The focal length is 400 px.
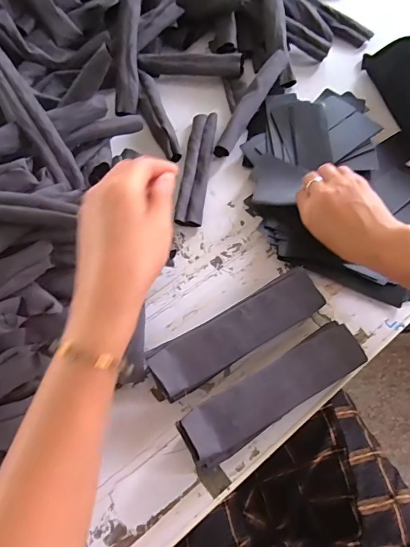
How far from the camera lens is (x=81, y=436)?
26.5 centimetres

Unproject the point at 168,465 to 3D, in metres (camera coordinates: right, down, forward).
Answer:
(-0.035, 0.183, 0.383)

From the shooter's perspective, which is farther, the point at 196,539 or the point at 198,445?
the point at 196,539

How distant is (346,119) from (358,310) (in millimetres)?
270

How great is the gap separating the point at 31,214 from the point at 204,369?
0.734 ft

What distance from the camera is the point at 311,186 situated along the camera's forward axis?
0.439 meters

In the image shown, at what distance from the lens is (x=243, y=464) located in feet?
1.245

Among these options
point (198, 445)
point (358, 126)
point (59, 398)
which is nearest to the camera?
point (59, 398)

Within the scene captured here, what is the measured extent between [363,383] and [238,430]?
0.909 meters

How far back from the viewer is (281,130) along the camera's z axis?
542 millimetres

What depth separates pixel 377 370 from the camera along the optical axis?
3.821ft

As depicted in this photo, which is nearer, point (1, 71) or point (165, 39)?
point (1, 71)

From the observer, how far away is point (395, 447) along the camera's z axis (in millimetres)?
1100

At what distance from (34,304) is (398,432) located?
1.089 m

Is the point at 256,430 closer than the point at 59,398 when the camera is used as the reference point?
No

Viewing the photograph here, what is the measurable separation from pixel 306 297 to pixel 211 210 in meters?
0.177

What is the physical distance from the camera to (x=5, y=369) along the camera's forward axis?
14.54 inches

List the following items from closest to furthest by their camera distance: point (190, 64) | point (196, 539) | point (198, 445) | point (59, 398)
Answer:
point (59, 398), point (198, 445), point (196, 539), point (190, 64)

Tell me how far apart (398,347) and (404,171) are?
78.7 centimetres

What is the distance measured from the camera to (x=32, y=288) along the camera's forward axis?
15.55 inches

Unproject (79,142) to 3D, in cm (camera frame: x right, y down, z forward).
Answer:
(-16.3, -17.0, 52.0)

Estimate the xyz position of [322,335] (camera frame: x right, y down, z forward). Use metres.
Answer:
(0.117, 0.061, 0.399)

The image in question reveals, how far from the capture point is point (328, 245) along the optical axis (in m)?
0.424
